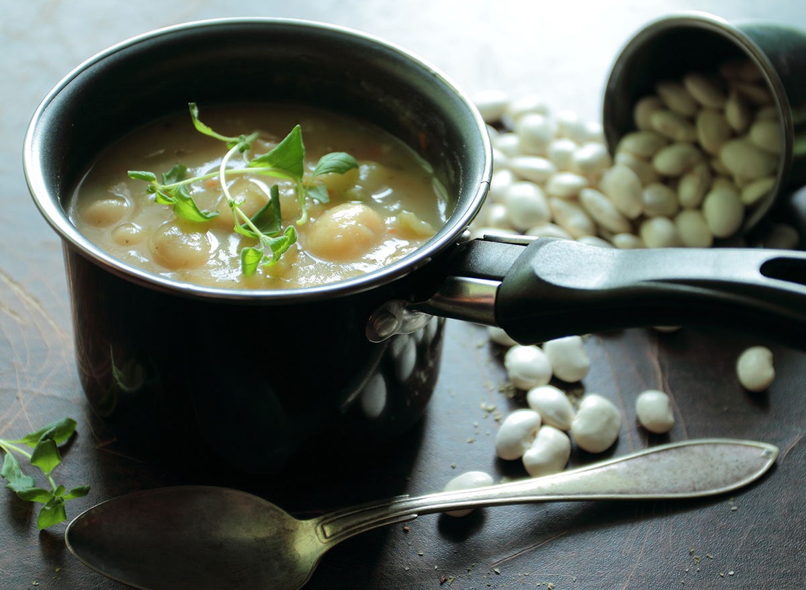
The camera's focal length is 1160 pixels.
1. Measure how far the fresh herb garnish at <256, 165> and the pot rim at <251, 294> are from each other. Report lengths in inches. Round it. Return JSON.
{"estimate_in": 3}
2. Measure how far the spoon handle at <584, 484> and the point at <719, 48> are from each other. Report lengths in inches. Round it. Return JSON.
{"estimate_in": 9}
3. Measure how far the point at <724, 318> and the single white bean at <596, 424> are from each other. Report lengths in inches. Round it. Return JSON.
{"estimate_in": 4}
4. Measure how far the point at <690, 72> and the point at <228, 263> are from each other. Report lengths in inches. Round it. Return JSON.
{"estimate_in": 10}
